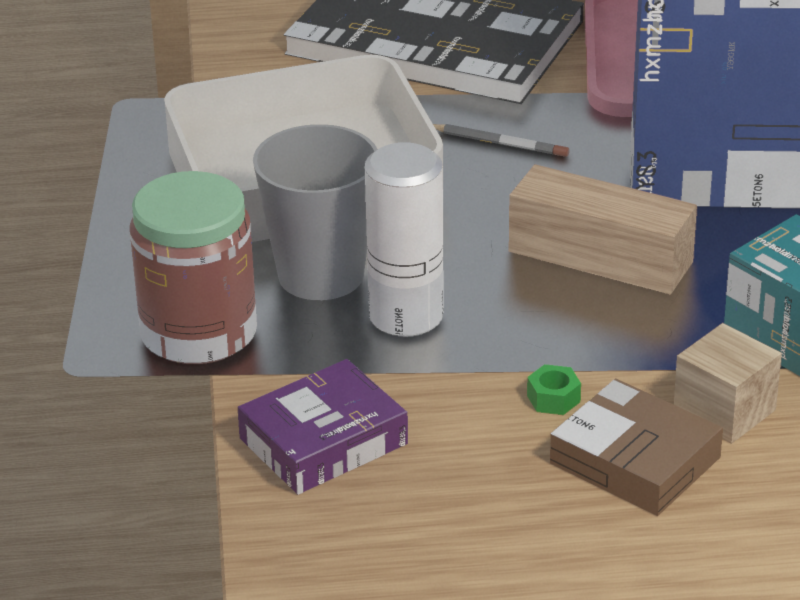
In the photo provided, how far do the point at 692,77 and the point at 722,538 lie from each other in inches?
15.44

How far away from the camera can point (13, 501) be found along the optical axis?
9.364 ft

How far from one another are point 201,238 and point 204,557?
1.250 m

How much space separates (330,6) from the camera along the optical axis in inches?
78.92

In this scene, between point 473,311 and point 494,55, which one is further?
point 494,55

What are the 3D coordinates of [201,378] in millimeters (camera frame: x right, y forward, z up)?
(-258, 3045, -102)

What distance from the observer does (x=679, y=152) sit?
1.755 m

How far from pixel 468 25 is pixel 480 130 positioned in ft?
0.486

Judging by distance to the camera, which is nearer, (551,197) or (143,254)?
(143,254)

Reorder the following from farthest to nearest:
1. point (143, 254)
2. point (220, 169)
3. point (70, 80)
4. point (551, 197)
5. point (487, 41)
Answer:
point (70, 80) > point (487, 41) > point (220, 169) > point (551, 197) > point (143, 254)

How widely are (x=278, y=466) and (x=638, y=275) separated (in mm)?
326

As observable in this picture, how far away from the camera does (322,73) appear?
1877mm

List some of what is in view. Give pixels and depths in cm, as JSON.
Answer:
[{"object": "jar", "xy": [193, 267], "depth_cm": 157.9}, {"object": "box", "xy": [322, 426], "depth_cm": 153.3}]

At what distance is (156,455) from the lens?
292.0cm

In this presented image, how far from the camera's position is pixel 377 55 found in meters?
1.882

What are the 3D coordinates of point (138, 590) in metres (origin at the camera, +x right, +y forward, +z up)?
(-0.304, 2.724, -0.338)

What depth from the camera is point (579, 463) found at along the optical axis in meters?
1.523

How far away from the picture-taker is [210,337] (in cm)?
161.6
